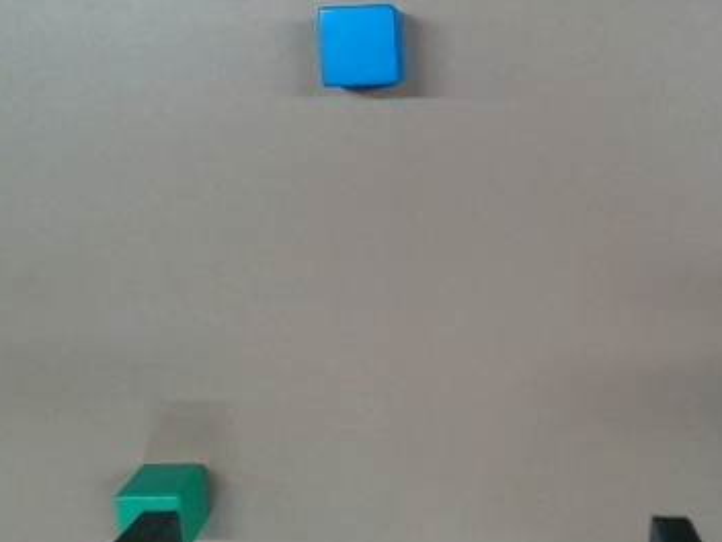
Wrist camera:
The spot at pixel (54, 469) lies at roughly 67.0 cm from the camera.
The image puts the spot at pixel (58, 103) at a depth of 59.7 cm.
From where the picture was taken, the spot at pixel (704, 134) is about 52.9 cm away.
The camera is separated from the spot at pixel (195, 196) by 59.8 cm.
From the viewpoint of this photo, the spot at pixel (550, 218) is 56.1 cm away.
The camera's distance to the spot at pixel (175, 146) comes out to 59.1 cm.
